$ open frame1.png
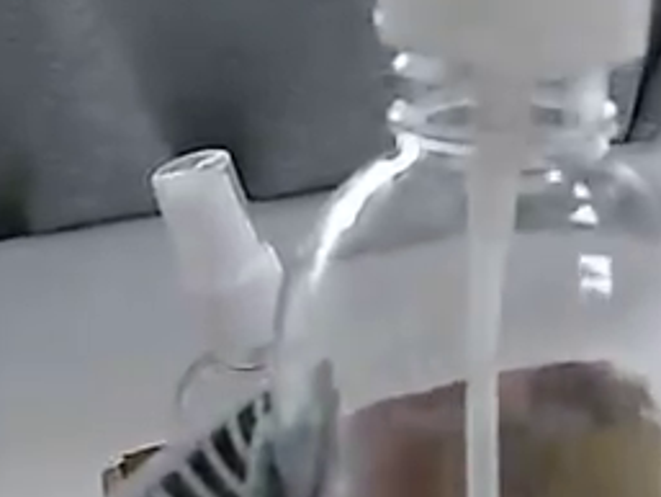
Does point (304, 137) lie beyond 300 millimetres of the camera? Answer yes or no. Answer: yes
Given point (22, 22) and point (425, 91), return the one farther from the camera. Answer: point (22, 22)
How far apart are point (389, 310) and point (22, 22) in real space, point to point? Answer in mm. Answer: 374
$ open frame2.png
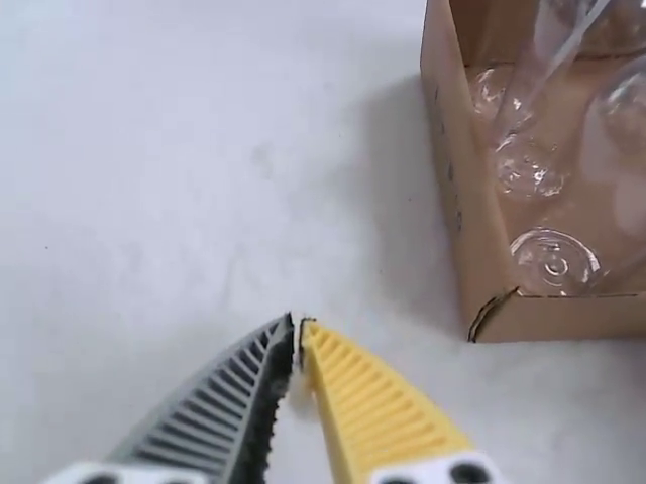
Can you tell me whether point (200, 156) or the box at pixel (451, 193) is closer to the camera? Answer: box at pixel (451, 193)
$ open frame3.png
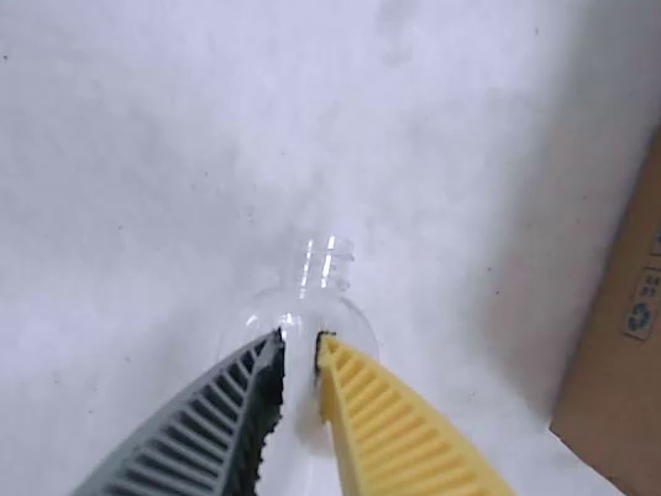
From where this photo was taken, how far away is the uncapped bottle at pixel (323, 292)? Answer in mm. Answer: 156
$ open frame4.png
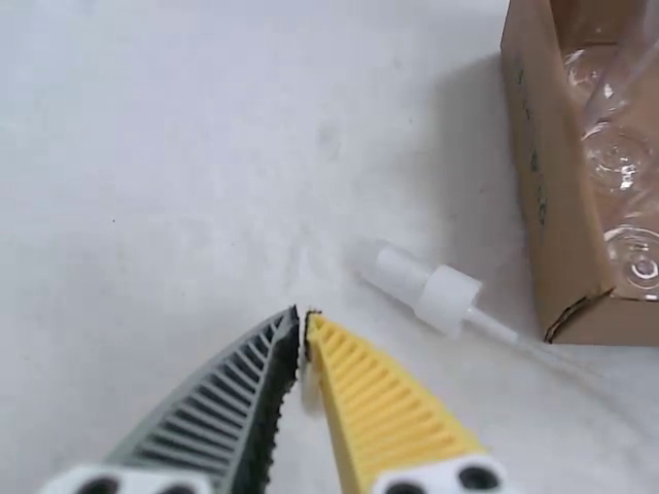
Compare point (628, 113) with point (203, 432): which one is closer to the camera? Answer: point (203, 432)
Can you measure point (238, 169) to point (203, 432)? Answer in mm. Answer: 156
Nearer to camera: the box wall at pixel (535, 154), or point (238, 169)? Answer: box wall at pixel (535, 154)
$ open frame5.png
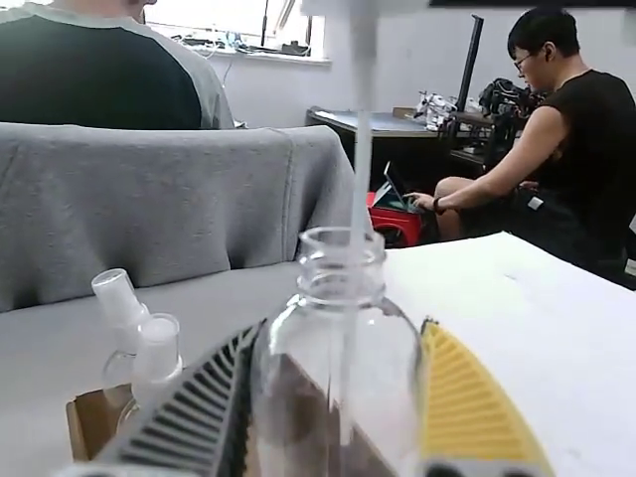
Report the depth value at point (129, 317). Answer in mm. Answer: 248
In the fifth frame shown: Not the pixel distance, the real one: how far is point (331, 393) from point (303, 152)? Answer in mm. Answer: 451
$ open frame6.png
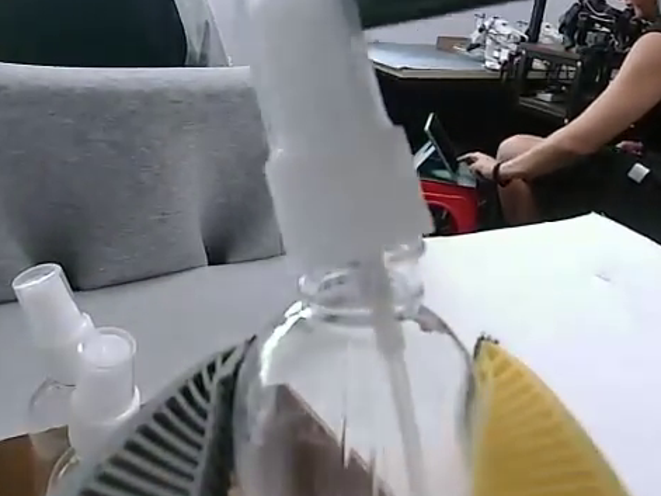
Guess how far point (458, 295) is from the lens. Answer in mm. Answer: 539
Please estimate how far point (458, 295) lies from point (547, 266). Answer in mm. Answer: 111
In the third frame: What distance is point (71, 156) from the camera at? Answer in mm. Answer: 150
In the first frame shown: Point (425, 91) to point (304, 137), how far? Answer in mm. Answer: 418
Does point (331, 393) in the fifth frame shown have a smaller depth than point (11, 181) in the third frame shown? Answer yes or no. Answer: yes
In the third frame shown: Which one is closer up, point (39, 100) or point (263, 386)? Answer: point (263, 386)
